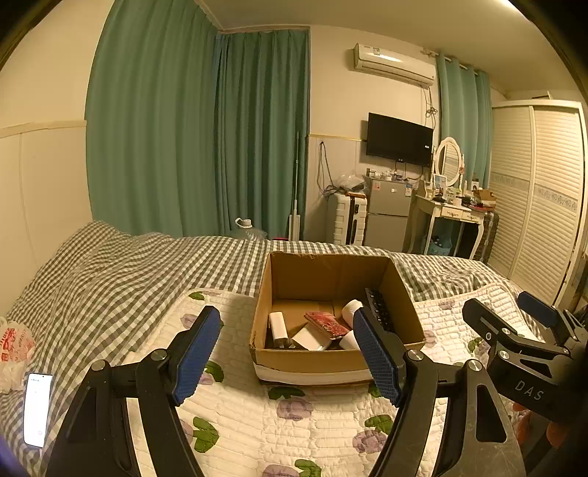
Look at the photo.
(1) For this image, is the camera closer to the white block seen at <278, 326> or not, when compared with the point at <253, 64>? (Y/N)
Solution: Y.
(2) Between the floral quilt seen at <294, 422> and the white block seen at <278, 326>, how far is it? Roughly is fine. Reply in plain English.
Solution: Taking depth into account, the white block seen at <278, 326> and the floral quilt seen at <294, 422> are 6 inches apart.
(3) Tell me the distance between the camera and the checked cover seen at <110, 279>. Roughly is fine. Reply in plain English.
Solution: From the lens, the checked cover seen at <110, 279> is about 14 inches away.
